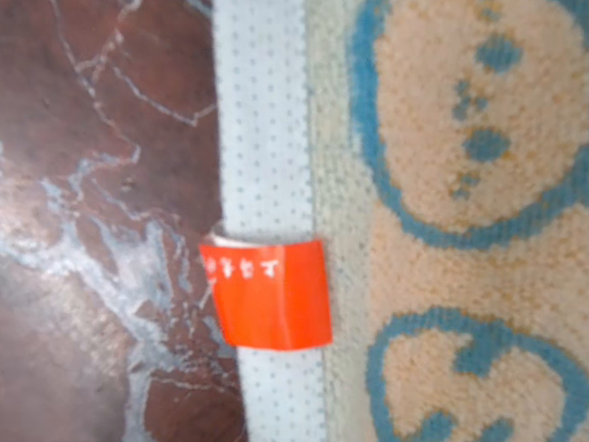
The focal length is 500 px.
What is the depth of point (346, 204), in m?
0.090
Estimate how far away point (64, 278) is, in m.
0.092
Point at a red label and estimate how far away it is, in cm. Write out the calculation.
Pixel: (269, 296)
Edges: (213, 297), (328, 288)
Size in the image = √((328 − 213)² + (297 − 288)²) = 115 px
Actual size ≈ 2.0 cm
Depth = focal length × actual size / size in the image = 500 × 2.0 / 115 = 8.7 cm
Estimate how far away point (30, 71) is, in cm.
8.5
